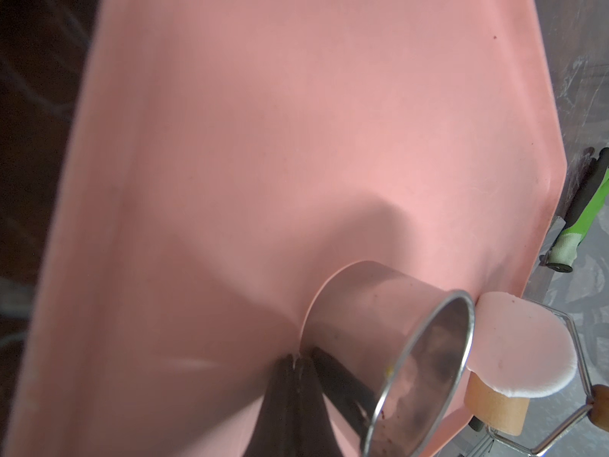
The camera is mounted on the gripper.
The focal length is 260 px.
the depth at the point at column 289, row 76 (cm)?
That's 6.6 cm.

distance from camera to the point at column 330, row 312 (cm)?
The point at column 330, row 312 sits about 8.9 cm away.

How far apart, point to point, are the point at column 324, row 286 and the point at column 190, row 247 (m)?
0.053 m or so.

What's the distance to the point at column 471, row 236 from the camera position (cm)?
It's about 17.8 cm away.

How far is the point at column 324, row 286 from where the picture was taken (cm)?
Around 9.8 cm.

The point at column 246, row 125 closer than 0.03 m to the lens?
no

